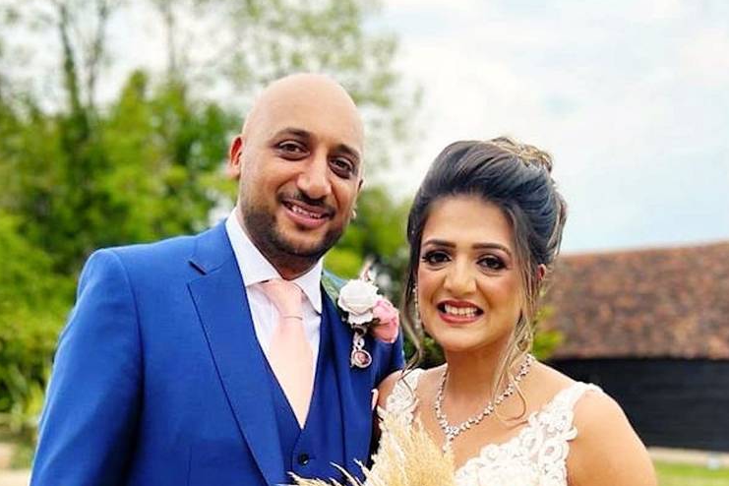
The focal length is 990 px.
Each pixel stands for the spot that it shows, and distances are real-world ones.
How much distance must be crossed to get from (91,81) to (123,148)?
272 centimetres

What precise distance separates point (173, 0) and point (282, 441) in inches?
945

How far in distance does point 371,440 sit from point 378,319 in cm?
34

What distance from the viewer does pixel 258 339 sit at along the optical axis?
2.51 metres

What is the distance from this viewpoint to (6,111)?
23.0 m

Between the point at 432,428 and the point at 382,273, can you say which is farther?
the point at 382,273

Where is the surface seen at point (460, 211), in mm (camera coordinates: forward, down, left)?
(2669, -86, -260)

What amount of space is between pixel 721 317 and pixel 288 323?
88.7 feet

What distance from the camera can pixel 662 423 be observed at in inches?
1077

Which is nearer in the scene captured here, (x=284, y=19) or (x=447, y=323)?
(x=447, y=323)

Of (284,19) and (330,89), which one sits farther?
(284,19)

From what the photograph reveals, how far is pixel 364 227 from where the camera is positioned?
25.9m

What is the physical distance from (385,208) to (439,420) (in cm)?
2303

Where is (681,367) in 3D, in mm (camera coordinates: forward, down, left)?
(26996, 3421, -8712)

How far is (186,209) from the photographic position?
2270 cm

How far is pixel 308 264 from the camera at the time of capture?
2.64 meters

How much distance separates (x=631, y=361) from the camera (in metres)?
27.8

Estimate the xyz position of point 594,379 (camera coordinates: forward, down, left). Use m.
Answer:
(28.16, 3.90, -6.59)

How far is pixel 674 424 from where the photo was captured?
2715 cm

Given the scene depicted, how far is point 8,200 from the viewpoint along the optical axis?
22.8 m

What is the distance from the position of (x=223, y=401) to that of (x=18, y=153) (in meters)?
21.6
